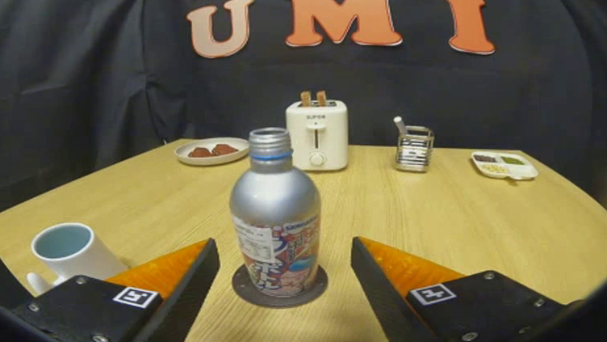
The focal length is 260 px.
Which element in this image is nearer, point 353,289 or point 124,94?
point 353,289

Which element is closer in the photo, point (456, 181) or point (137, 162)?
point (456, 181)

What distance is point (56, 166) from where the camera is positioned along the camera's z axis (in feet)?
2.243

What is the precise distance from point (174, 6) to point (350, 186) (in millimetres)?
1156

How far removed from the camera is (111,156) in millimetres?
904

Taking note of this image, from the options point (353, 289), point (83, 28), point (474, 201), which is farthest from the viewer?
point (83, 28)

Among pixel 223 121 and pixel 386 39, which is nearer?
pixel 386 39

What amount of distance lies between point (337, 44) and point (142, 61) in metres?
0.874

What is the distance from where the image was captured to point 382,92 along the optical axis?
2.521 ft

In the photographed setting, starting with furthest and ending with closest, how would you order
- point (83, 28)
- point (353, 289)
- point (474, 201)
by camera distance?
point (83, 28), point (474, 201), point (353, 289)

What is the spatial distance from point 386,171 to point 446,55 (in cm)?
49.3

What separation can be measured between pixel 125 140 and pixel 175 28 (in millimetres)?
625

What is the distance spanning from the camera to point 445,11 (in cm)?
58.0

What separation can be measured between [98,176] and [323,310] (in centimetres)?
67.0

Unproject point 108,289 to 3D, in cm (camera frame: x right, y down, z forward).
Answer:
(-7.1, 5.5, 6.7)

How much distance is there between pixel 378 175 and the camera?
0.551 metres

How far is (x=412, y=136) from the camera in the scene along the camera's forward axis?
1.732 ft

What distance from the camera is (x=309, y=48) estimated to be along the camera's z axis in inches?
30.62

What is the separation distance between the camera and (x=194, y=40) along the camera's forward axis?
882 mm

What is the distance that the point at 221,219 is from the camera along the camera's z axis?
397 mm

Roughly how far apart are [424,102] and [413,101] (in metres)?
0.036

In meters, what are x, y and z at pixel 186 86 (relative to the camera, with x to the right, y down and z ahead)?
(-0.500, -0.415, 0.984)

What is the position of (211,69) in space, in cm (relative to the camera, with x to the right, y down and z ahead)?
(-36.5, -45.9, 91.7)
